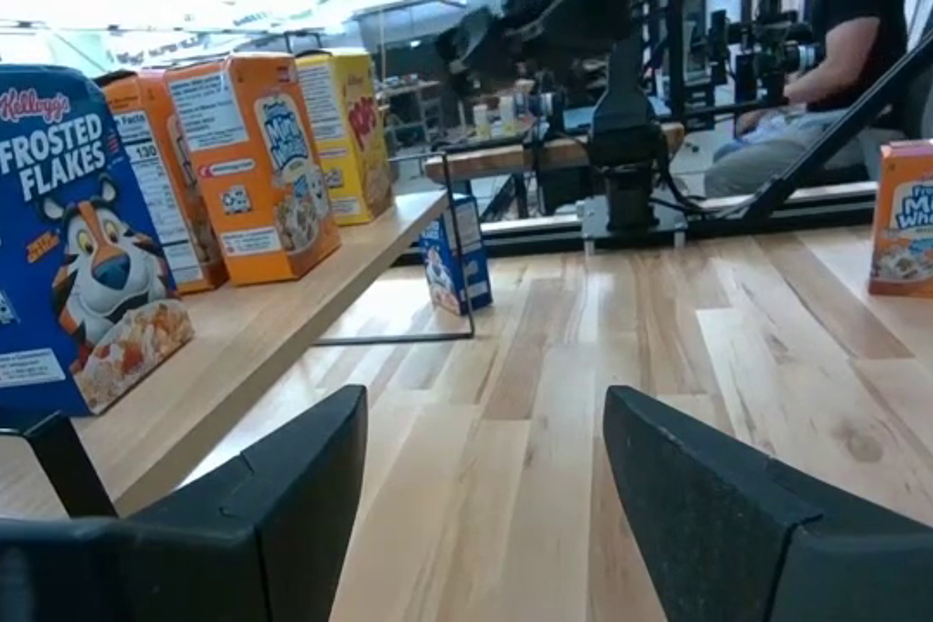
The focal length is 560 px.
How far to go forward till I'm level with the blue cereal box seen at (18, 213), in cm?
8.7 cm
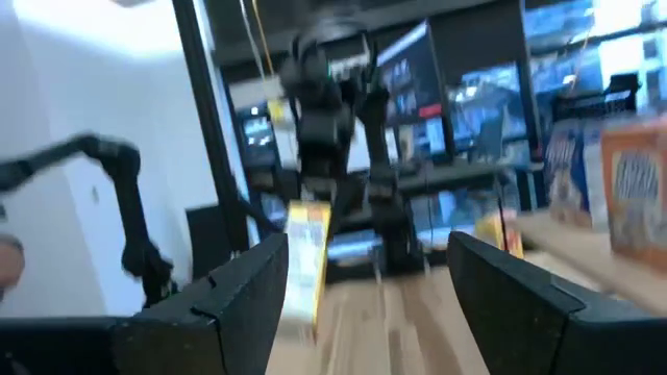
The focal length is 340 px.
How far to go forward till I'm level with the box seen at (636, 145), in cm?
17.4 cm
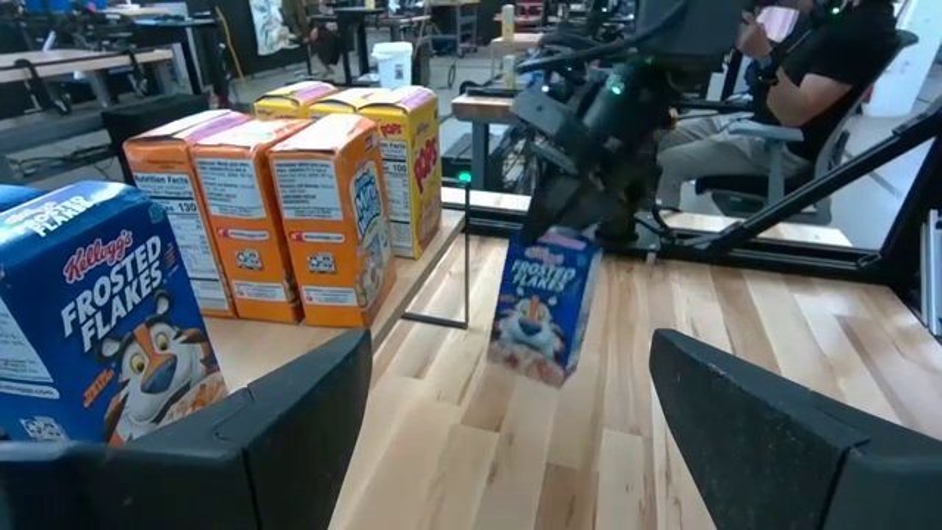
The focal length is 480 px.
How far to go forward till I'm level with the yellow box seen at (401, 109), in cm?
26.6 cm
